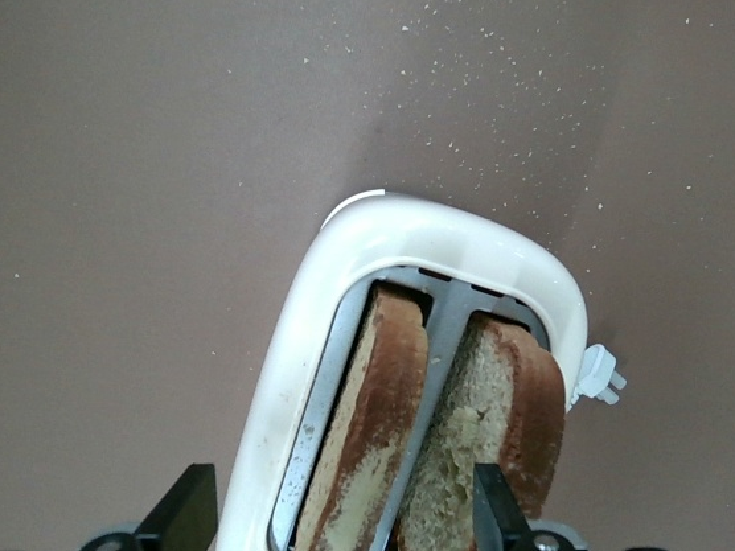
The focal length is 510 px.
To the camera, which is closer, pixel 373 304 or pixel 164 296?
pixel 373 304

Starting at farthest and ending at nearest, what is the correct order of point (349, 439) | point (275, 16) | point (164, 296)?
point (164, 296) → point (275, 16) → point (349, 439)

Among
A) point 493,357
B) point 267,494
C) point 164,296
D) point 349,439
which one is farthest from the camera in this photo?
point 164,296

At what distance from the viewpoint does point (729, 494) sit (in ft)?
1.288

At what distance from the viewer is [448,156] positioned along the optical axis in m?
0.348

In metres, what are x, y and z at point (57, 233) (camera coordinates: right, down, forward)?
(-0.211, -0.029, 0.351)

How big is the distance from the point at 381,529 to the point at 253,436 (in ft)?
0.230

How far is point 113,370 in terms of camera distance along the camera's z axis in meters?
0.367

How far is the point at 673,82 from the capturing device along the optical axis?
342 millimetres

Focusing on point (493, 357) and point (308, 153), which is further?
point (308, 153)

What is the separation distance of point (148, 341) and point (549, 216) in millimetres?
296

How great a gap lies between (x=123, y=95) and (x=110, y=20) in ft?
0.151

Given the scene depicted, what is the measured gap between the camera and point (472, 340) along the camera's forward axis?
20.4cm

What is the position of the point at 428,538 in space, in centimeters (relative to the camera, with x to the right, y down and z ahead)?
(2.2, 9.5, 18.2)

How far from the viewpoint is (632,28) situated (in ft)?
1.105

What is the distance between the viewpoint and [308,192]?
0.350m

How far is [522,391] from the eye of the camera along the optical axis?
0.508ft

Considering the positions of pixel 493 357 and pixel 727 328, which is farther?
pixel 727 328

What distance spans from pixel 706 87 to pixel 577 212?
0.119 meters

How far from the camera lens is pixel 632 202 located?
1.164 ft

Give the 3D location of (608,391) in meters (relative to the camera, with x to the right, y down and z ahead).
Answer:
(0.169, 0.082, 0.352)

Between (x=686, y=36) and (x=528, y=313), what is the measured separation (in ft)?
0.879

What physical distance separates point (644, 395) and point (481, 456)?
0.910 ft
